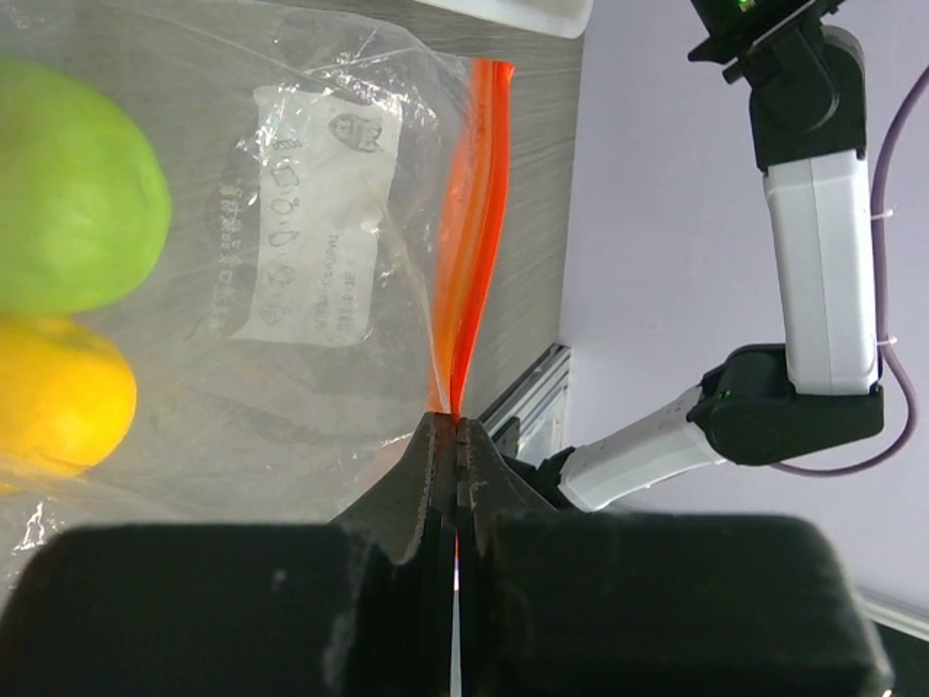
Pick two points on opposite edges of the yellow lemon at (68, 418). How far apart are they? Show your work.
True span: about 7.6 cm
Endpoints: (68, 318), (68, 475)
Span in the image = 475 - 318 = 157 px
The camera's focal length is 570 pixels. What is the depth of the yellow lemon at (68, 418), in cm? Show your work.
Depth = focal length * true span / span in the image = 570 * 7.6 / 157 = 27.6 cm
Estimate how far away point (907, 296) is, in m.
0.68
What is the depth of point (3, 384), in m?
0.24
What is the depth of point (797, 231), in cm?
36.8
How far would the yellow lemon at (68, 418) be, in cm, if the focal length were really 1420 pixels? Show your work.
Depth = focal length * true span / span in the image = 1420 * 7.6 / 157 = 68.7 cm
